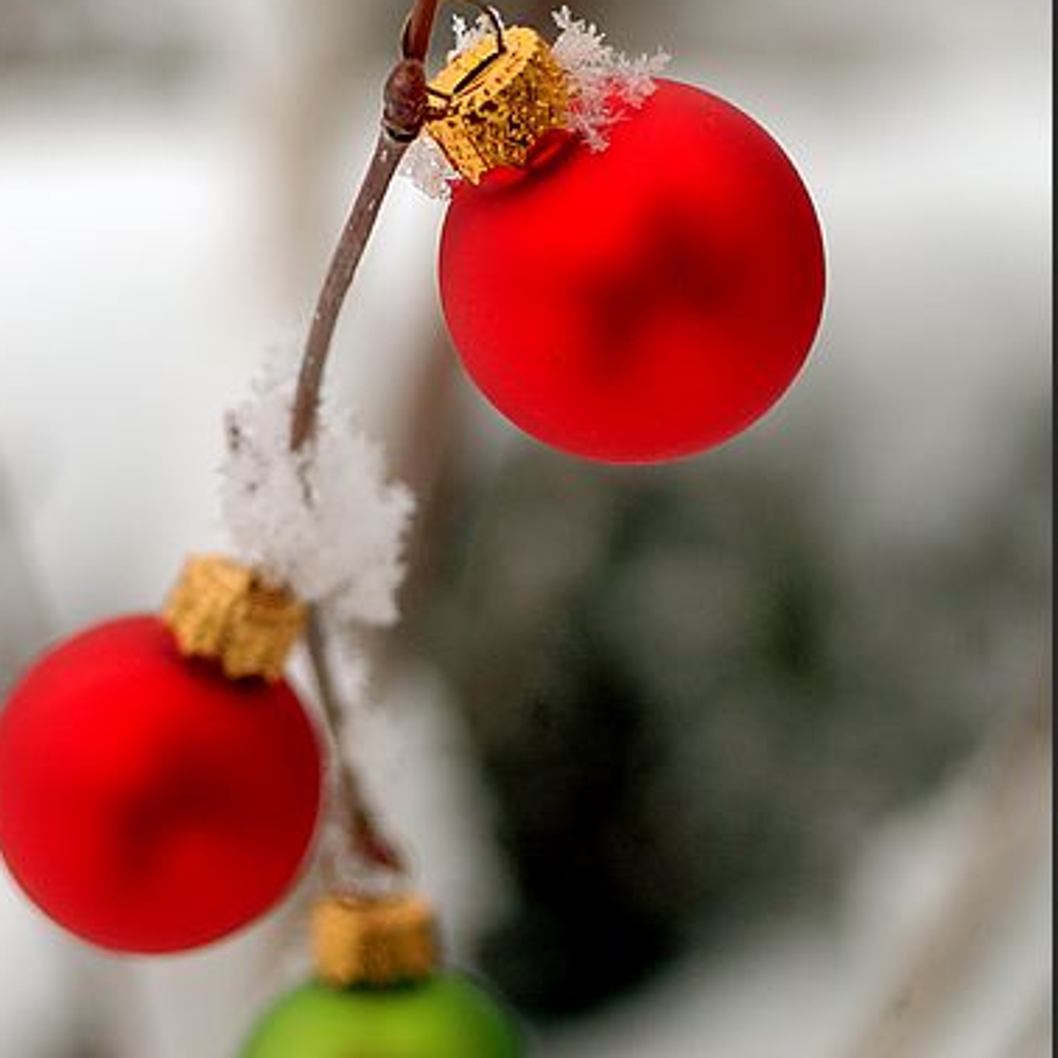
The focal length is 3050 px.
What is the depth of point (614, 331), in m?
0.23
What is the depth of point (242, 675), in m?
0.27
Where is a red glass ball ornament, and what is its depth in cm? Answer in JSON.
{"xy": [636, 281], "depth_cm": 22.5}
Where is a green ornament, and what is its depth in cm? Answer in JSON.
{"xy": [387, 1023], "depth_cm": 29.4}
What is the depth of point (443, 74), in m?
0.24
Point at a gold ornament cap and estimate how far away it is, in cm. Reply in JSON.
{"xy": [499, 102], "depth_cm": 23.2}
